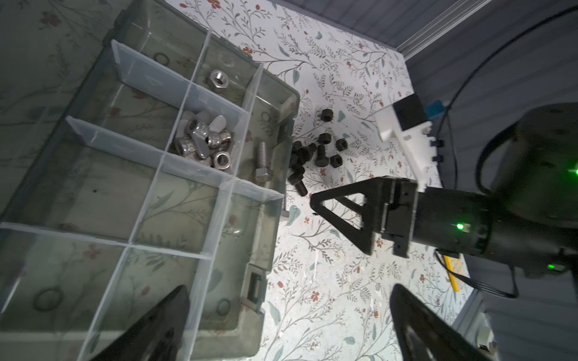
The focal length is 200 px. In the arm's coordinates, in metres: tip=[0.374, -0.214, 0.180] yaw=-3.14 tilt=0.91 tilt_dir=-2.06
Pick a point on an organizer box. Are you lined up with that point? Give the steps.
Organizer box: pixel (265, 238)
Where the gripper would land, going straight down: (209, 269)
Offset right in the image ≈ 0.054 m
Offset up in the image ≈ 0.032 m
Image right, in the arm's axes = (cos(yaw), sin(yaw)) = (cos(-3.14), sin(-3.14)) = (-1.000, -0.002)
Image up, in the arm's axes = (-sin(yaw), cos(yaw)) = (0.002, -1.000)
Move = offset right · image right + offset up · image up = 0.054 · (-1.000, -0.002) + 0.032 · (0.002, -1.000) = (-0.054, -0.032) m
New position = tip + move = (0.374, -0.214) + (-0.054, -0.032) = (0.320, -0.246) m
Distance to move = √((-0.054)² + (-0.032)²) = 0.063 m
Lined up (within 0.02 m)? 0.063 ≥ 0.02, so no
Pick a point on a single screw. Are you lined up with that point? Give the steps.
Single screw: pixel (262, 162)
Where the gripper would land, going straight down: (209, 269)
Offset right in the image ≈ 0.051 m
Offset up in the image ≈ 0.124 m
Image right, in the arm's axes = (cos(yaw), sin(yaw)) = (cos(-3.14), sin(-3.14)) = (-1.000, -0.002)
Image up, in the arm's axes = (-sin(yaw), cos(yaw)) = (0.002, -1.000)
Move = offset right · image right + offset up · image up = 0.051 · (-1.000, -0.002) + 0.124 · (0.002, -1.000) = (-0.051, -0.124) m
New position = tip + move = (0.374, -0.214) + (-0.051, -0.124) = (0.323, -0.338) m
Distance to move = √((-0.051)² + (-0.124)²) = 0.134 m
Lined up (within 0.02 m)? 0.134 ≥ 0.02, so no
